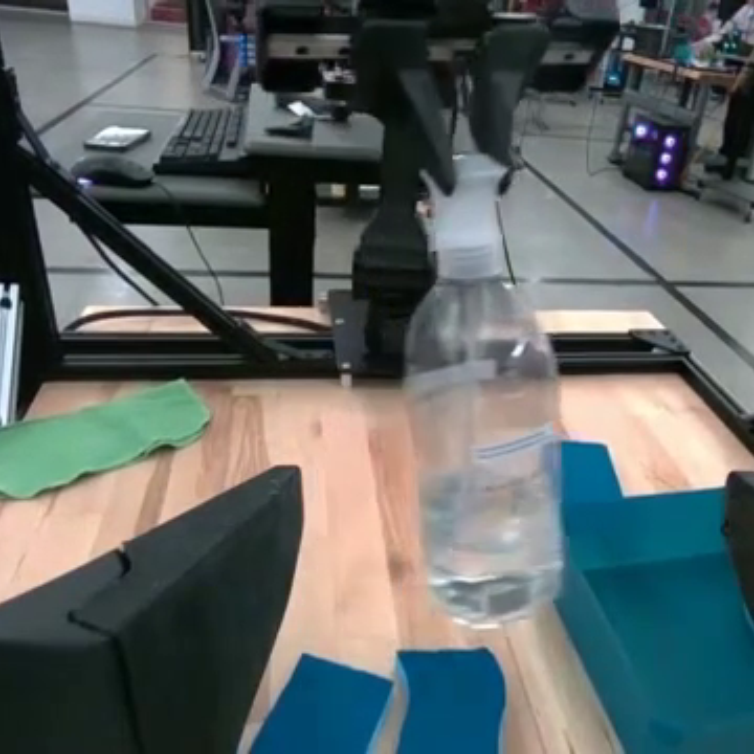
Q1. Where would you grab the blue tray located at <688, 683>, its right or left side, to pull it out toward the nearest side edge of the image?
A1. right

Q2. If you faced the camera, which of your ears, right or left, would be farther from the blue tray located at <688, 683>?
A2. right

